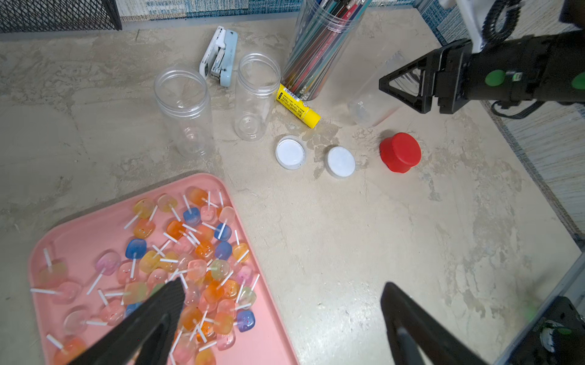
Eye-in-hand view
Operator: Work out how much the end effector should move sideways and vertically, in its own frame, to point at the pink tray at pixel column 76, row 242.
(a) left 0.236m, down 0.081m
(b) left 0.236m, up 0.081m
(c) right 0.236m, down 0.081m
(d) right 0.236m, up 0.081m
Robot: a
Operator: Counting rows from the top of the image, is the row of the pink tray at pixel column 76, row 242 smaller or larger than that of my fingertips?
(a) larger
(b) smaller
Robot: b
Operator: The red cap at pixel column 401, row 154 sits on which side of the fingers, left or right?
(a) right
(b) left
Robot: a
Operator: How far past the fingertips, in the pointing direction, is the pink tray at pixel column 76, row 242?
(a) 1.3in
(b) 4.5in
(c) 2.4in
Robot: b
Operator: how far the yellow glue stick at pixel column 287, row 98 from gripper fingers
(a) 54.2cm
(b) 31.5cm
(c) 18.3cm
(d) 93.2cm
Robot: b
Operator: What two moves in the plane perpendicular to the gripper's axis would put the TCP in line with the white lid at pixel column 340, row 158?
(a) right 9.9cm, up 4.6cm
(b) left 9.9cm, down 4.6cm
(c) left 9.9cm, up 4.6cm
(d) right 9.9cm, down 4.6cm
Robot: d
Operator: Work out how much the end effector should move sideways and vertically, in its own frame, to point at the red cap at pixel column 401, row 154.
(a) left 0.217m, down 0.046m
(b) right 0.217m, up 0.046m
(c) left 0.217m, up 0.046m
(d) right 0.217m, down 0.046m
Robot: d
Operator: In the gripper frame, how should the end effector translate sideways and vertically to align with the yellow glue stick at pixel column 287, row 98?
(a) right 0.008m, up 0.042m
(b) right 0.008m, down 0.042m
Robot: a
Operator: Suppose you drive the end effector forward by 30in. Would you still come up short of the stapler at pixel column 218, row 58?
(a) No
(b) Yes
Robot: a
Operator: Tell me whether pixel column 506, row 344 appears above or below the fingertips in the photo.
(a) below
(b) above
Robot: a
